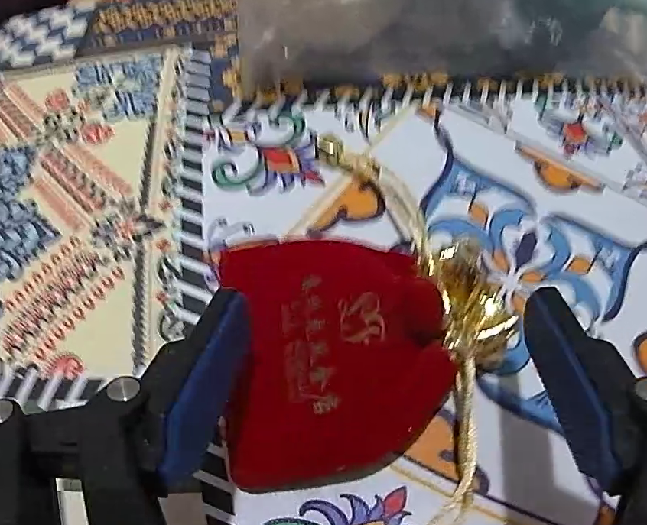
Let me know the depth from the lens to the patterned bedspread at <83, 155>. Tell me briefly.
Somewhere near 18.1 centimetres.
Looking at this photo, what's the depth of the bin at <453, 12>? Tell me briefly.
17.9 centimetres.
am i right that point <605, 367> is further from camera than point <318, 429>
No.
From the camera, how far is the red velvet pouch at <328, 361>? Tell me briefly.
Close to 12.6 centimetres.
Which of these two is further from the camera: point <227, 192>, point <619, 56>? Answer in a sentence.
Point <619, 56>, it's more distant.
